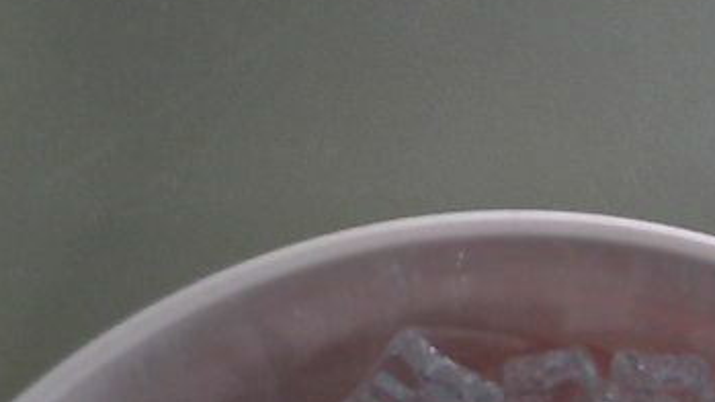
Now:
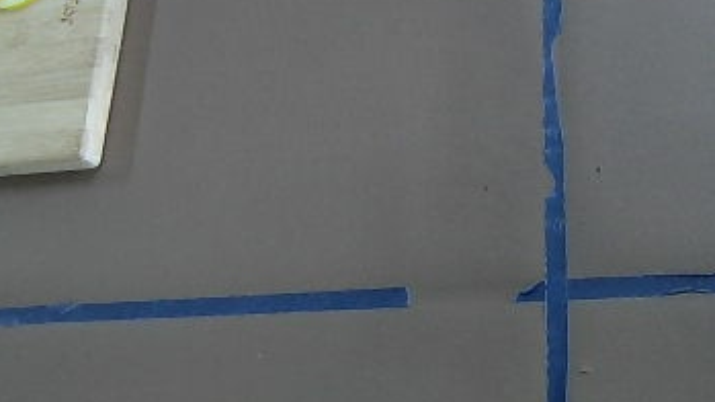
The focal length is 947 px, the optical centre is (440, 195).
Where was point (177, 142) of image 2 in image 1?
out of view
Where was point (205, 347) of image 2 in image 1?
out of view
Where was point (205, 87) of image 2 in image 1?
out of view
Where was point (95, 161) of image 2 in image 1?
out of view
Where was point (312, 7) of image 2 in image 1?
out of view
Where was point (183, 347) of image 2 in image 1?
out of view
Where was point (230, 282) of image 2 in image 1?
out of view
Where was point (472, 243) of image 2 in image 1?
out of view
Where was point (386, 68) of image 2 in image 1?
out of view
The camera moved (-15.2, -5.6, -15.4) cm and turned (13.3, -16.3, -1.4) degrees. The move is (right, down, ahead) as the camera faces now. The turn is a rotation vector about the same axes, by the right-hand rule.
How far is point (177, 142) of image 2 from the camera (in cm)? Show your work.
Match in image 1: out of view, so can't triangulate
Depth by eye ≈ 52.3 cm
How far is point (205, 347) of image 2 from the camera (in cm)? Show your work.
Match in image 1: out of view, so can't triangulate
Depth by eye ≈ 47.7 cm
